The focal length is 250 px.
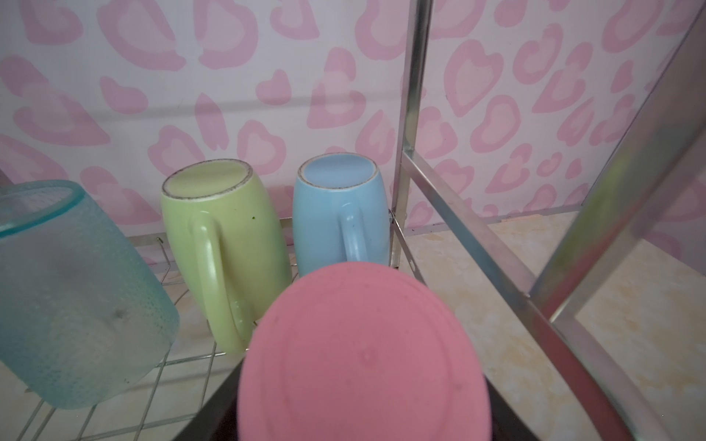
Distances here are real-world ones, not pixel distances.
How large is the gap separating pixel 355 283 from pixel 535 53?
0.372 meters

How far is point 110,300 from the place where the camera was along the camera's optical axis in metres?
0.144

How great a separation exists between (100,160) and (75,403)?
0.228 m

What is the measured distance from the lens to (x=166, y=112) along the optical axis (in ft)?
0.841

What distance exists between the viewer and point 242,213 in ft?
0.526

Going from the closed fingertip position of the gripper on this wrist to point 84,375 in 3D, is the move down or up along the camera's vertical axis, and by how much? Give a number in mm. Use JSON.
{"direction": "down", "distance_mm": 34}

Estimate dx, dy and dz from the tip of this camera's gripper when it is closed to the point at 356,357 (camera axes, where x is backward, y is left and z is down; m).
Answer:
(0.036, -0.002, -0.021)

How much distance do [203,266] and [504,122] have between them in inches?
15.06

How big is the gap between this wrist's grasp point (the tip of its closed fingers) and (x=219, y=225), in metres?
0.110

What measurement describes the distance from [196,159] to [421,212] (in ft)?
1.033

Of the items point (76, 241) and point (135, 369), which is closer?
point (76, 241)

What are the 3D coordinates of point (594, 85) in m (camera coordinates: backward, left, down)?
(-0.327, -0.323, -0.170)

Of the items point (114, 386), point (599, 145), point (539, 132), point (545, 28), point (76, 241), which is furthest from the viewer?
point (599, 145)

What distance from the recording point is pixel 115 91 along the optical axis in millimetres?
239

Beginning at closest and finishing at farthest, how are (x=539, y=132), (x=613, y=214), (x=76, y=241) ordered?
(x=613, y=214), (x=76, y=241), (x=539, y=132)

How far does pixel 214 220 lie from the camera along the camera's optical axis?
0.150m

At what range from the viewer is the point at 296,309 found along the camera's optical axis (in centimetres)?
6.6

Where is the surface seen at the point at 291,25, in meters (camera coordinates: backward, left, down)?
(-0.238, 0.057, -0.178)

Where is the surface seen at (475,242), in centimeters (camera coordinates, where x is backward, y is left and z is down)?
(-12.7, -6.4, 1.0)

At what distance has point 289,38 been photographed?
0.243 m

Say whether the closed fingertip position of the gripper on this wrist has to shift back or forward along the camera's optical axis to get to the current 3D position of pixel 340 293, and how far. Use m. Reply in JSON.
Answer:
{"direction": "back", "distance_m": 0.024}

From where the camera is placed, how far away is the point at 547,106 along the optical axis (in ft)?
1.091

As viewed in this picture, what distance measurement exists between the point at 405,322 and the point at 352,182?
0.343 ft

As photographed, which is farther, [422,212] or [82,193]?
[422,212]

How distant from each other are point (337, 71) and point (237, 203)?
0.613 ft

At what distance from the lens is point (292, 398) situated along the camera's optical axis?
0.052m

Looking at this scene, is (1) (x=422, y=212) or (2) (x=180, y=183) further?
(1) (x=422, y=212)
